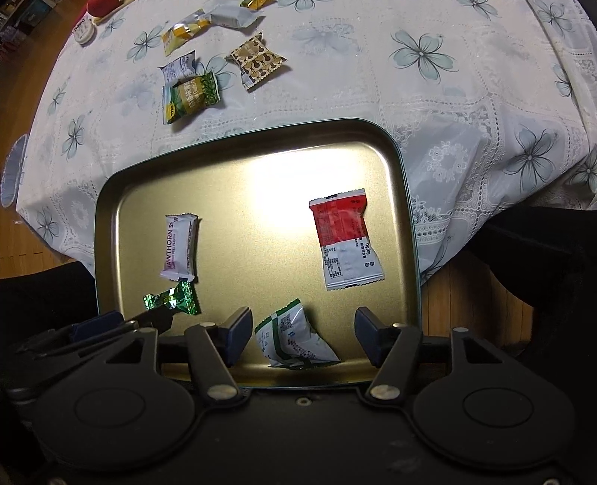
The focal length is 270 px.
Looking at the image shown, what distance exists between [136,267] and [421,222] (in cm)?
27.8

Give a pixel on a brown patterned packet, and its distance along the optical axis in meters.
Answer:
(258, 63), 0.239 meters

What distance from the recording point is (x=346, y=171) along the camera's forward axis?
223 mm

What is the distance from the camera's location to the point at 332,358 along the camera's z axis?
201mm

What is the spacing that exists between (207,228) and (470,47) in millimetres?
357

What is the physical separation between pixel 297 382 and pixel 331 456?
0.192 meters

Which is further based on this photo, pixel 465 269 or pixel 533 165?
pixel 465 269

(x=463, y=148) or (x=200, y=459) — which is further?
(x=463, y=148)

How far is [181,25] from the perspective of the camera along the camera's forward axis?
0.855ft

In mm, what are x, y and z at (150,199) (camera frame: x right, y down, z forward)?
(-158, -48, 250)

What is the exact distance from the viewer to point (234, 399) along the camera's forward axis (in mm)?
53

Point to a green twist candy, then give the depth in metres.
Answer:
(173,300), 0.234 metres

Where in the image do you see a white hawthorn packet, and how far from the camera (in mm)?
(179,247), 235 mm

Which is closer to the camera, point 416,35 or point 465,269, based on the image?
point 416,35

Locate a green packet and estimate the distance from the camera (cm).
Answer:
(190, 97), 23.8 cm

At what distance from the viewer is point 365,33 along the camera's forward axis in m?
0.240

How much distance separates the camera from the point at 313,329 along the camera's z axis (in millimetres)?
209

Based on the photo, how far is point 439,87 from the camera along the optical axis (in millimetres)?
224

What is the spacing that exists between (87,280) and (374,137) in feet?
1.253

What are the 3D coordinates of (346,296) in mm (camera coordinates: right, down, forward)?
(33, 40, 219)

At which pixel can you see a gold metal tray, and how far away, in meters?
(261,157), 0.235 meters

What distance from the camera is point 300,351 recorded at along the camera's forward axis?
7.62 inches
